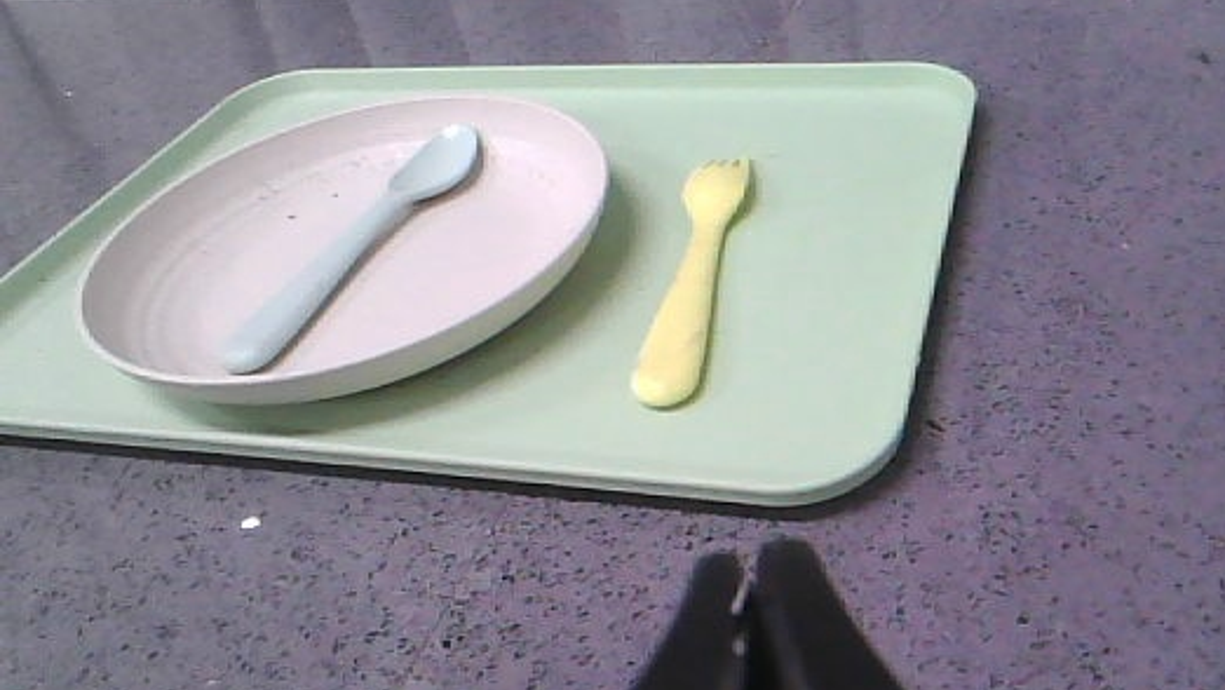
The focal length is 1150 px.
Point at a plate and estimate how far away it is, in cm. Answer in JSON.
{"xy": [221, 240], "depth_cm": 47.9}
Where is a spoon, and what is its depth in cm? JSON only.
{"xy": [447, 160], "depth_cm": 49.7}
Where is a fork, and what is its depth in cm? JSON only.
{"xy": [669, 364], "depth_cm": 37.8}
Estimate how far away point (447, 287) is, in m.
0.43
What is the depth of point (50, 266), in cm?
48.7
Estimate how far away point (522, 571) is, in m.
0.33
